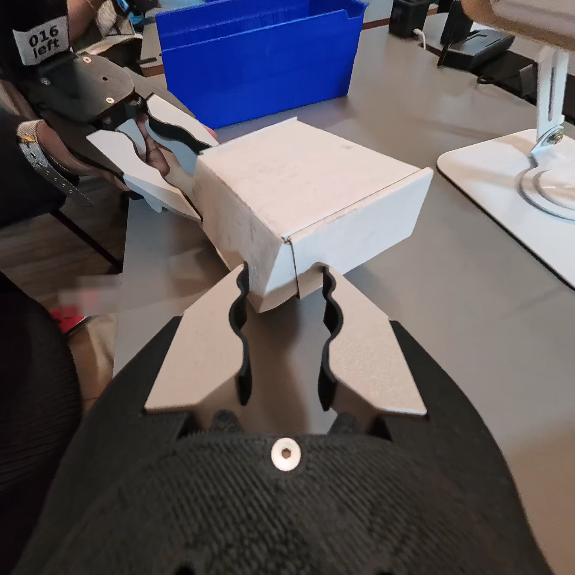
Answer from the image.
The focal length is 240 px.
pixel (420,30) range from camera (cm) ... 50.3
pixel (49,3) to pixel (535,422) dist (cm) ... 41.4
farther item, pixel (567,225) vs pixel (146,42) ... pixel (146,42)
est. distance pixel (295,305) to pixel (420,30) (cm) ... 67.9
farther from camera (pixel (535,422) vs pixel (492,325)) ... pixel (492,325)
measured depth of pixel (295,305) (cm) ... 21.3
real distance pixel (146,42) to pixel (492,325) (cm) ... 99.2
distance from camera to pixel (49,3) (cm) ... 15.7
